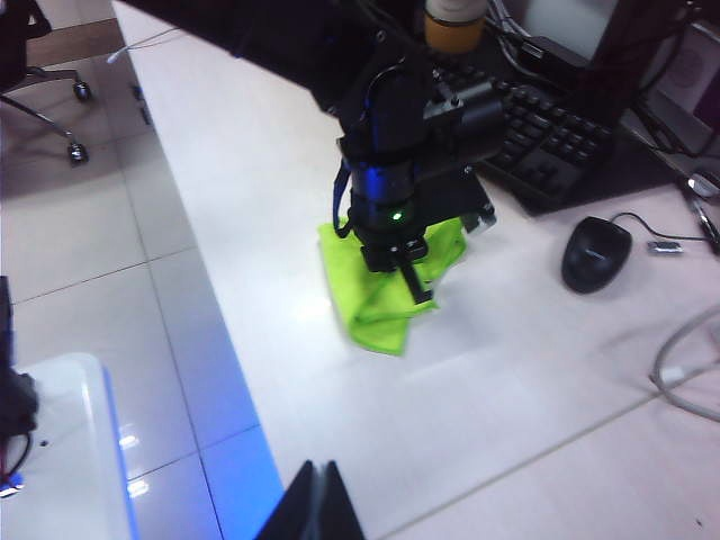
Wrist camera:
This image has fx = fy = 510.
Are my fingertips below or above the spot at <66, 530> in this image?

above

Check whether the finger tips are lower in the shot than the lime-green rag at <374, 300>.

yes

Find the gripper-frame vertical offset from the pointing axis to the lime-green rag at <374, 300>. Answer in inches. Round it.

8 inches down

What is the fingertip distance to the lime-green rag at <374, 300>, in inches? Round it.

16 inches

